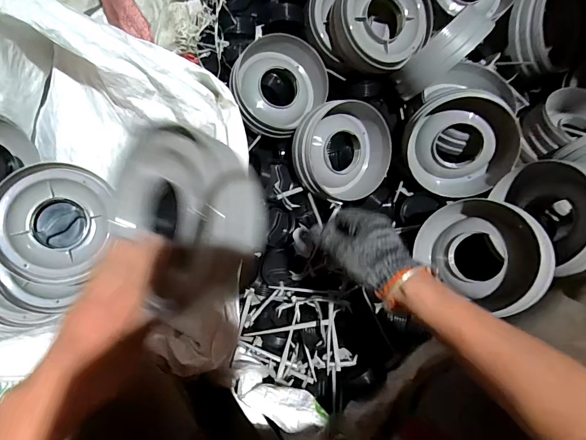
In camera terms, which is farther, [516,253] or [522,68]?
[522,68]

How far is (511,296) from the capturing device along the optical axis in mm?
492

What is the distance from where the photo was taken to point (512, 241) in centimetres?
50.4

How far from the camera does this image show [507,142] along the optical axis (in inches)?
23.49

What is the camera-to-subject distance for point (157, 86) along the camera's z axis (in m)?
0.451

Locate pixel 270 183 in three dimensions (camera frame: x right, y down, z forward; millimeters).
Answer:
(-39, -61, 613)

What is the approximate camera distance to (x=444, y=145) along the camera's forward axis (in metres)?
0.666

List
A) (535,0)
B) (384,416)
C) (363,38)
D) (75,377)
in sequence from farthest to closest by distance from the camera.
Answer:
(535,0)
(363,38)
(384,416)
(75,377)

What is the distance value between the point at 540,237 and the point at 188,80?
50.1 cm

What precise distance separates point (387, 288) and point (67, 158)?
20.33 inches

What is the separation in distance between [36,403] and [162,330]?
0.865ft

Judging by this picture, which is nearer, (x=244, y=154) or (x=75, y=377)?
(x=75, y=377)

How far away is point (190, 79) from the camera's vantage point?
51.7 cm

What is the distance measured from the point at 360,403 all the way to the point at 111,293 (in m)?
0.421

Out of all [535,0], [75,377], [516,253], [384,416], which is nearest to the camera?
[75,377]

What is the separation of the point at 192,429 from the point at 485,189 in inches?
21.65

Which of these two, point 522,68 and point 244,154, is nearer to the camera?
point 244,154

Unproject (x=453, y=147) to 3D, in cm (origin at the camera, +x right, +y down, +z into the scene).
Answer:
(27.1, -12.3, 65.6)

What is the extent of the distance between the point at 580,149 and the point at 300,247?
1.507ft

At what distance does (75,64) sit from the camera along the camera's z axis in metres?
0.532

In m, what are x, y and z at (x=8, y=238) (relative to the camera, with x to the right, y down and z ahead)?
(-0.359, 0.024, 0.434)

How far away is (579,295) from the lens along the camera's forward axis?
1.710 ft

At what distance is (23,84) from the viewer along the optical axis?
0.549m
